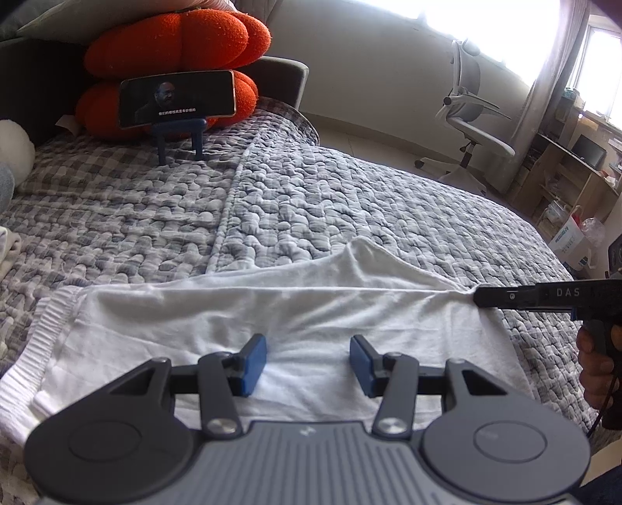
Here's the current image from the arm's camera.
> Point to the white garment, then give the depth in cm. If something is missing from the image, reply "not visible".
(248, 321), 17.2 cm
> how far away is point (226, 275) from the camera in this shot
19.6 cm
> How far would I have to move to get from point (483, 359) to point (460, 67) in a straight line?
185.8 cm
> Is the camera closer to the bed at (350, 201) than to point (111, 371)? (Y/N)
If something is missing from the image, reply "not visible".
N
